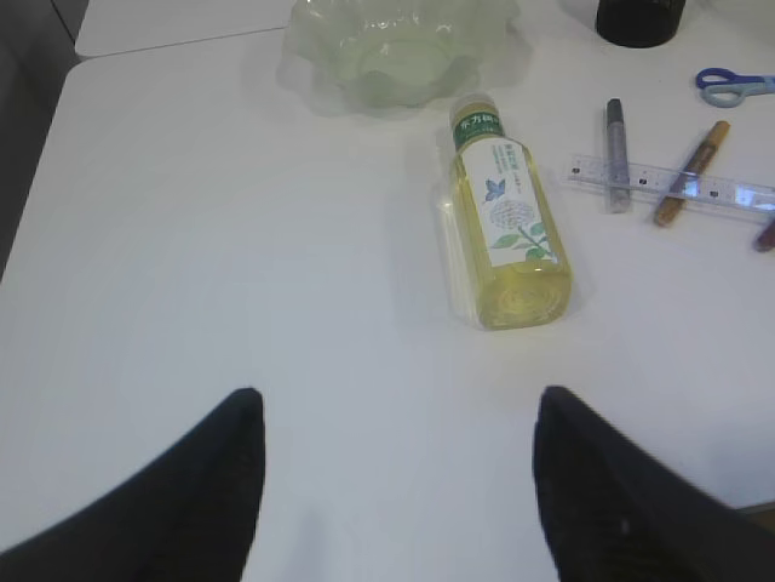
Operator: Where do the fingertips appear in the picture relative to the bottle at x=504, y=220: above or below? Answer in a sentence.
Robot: In the picture, the fingertips are below the bottle at x=504, y=220.
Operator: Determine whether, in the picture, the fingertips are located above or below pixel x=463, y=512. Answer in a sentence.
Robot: In the picture, the fingertips are above pixel x=463, y=512.
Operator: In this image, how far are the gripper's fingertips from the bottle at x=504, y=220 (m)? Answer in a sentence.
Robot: The bottle at x=504, y=220 is located 0.288m from the end effector's fingertips.
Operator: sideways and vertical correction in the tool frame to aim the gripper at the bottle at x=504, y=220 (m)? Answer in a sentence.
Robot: To line the gripper up with the bottle at x=504, y=220 in its own frame, it should move 0.072m to the right and 0.037m down.
